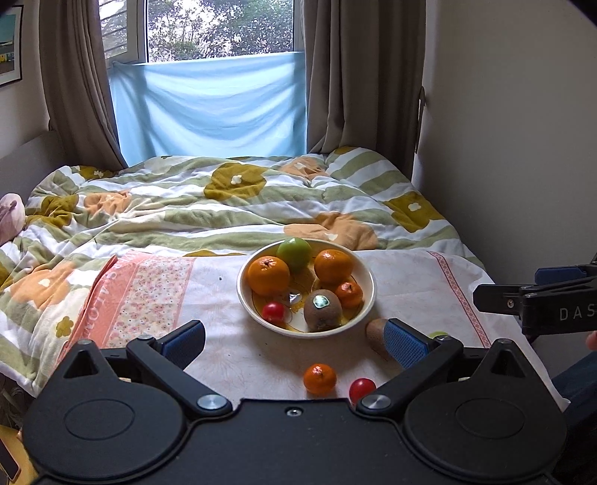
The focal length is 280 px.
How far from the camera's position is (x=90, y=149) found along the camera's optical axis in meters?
1.206

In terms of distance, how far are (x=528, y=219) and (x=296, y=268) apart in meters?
0.813

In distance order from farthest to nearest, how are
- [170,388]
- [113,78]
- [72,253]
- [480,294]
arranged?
[113,78] > [72,253] > [480,294] > [170,388]

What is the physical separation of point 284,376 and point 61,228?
1063mm

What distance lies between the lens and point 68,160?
1180 mm

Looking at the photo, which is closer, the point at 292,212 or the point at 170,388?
the point at 170,388

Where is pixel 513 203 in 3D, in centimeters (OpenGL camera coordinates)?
(76.2, 19.3, -73.1)

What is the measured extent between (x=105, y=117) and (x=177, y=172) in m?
0.656

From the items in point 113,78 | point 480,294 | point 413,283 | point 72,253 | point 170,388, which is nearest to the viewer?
point 170,388

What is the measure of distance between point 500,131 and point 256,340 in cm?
104.7

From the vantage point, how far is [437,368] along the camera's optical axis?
74mm

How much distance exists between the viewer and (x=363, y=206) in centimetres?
92.0

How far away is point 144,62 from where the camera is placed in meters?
1.119

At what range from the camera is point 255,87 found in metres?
1.312

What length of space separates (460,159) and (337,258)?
38.94 inches

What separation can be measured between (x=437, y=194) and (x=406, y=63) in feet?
2.307

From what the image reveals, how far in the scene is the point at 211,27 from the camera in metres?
1.081

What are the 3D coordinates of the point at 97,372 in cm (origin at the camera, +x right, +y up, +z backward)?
(-6.2, -3.6, -6.6)

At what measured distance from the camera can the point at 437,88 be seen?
3.407ft

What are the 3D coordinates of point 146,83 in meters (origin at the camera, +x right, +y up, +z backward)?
(-0.839, 0.999, -1.189)

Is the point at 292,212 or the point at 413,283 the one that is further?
the point at 292,212

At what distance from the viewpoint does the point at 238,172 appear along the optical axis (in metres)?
1.065
